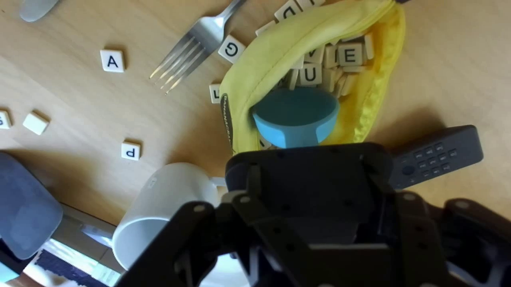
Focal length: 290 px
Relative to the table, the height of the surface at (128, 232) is 8 cm.
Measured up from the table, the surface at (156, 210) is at 9 cm.
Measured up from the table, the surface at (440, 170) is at 3 cm.
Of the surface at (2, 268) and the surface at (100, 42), the surface at (100, 42) is lower.
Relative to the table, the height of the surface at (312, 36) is 5 cm.
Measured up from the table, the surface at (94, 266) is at 5 cm.
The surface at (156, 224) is 5 cm above the table.
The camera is 27 cm above the table.
